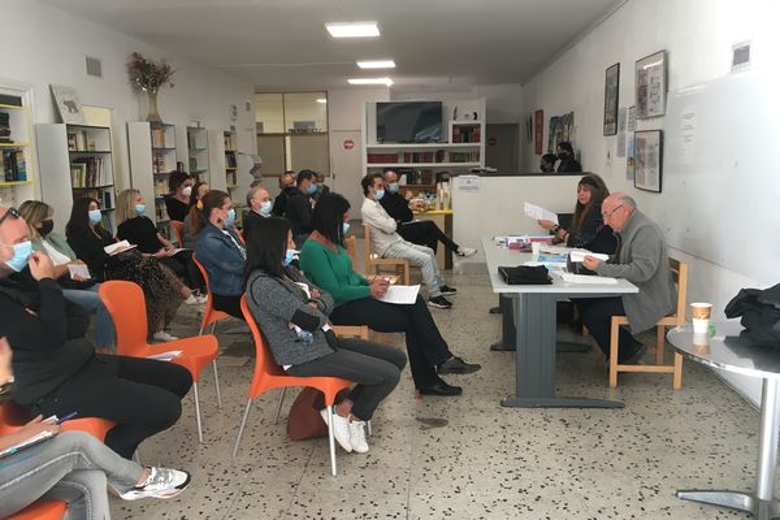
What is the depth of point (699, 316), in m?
2.410
